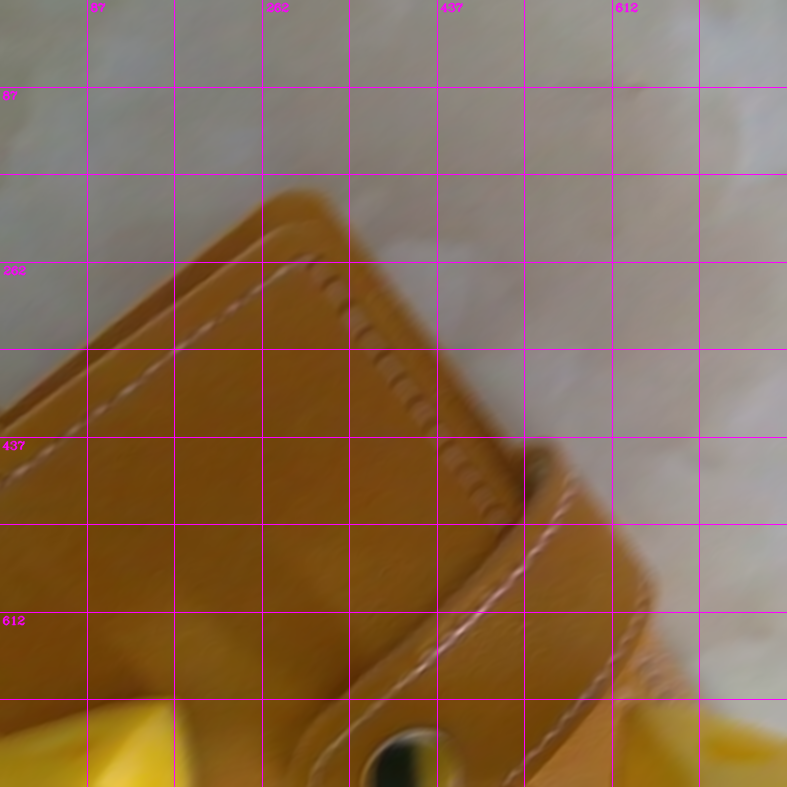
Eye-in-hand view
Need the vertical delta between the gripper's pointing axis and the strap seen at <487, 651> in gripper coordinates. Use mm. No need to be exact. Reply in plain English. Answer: To bring the jaws onto the strap seen at <487, 651> vertically in the wrist view, the gripper should travel 12 mm up.
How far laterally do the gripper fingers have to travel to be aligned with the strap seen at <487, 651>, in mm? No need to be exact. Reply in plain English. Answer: Seen from the wrist camera, the strap seen at <487, 651> is offset from the fingertips by 9 mm to the right.
